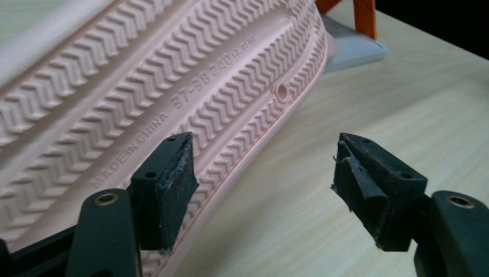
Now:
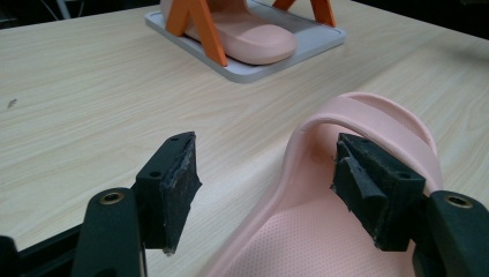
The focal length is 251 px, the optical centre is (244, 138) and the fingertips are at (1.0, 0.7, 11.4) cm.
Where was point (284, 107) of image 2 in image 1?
[315, 118]
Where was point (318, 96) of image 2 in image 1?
[353, 112]
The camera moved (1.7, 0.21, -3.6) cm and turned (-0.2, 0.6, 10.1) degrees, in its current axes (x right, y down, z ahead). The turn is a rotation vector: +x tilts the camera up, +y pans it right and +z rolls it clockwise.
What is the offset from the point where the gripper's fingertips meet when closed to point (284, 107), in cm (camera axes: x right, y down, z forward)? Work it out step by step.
In image 1: (315, 118)
Lens distortion: small
Without the rotation = (315, 118) rotated by (0.2, -0.6, -10.1) degrees = (308, 105)
Parallax in x = 308 - 284 = 24 px
Pixels from centre = 308 - 244 = 64 px
Depth = (focal length * move right - pixels from centre * move ahead) / parallax = (251 * 1.7 - 64 * (-3.6)) / 24 = (426.7 - (-230.4)) / 24 = 657.1 / 24 = 27.4 cm
Right of the camera = (x - centre x) * depth / focal length = (284 - 244) * 27.4 / 251 = 4.4 cm
Down from the camera = (y - centre y) * depth / focal length = (107 - 138) * 27.4 / 251 = -3.4 cm
From the fingertips = (right, down, depth) - fingertips = (4.4, -3.4, 27.4) - (1.0, 0.7, 11.4) = (3.4, -4.1, 16.0) cm
Between the fingers? no
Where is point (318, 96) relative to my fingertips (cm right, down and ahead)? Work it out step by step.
In image 1: (353, 112)
Lens distortion: small
Without the rotation = (353, 112) rotated by (0.2, -0.6, -10.1) degrees = (344, 93)
Parallax in x = 344 - 318 = 26 px
Pixels from centre = 344 - 244 = 100 px
Depth = (focal length * move right - pixels from centre * move ahead) / parallax = (251 * 1.7 - 100 * (-3.6)) / 26 = (426.7 - (-360)) / 26 = 786.7 / 26 = 30.3 cm
Right of the camera = (x - centre x) * depth / focal length = (318 - 244) * 30.3 / 251 = 8.9 cm
Down from the camera = (y - centre y) * depth / focal length = (96 - 138) * 30.3 / 251 = -5.1 cm
From the fingertips = (right, down, depth) - fingertips = (8.9, -5.1, 30.3) - (1.0, 0.7, 11.4) = (7.9, -5.8, 18.9) cm
Between the fingers? no
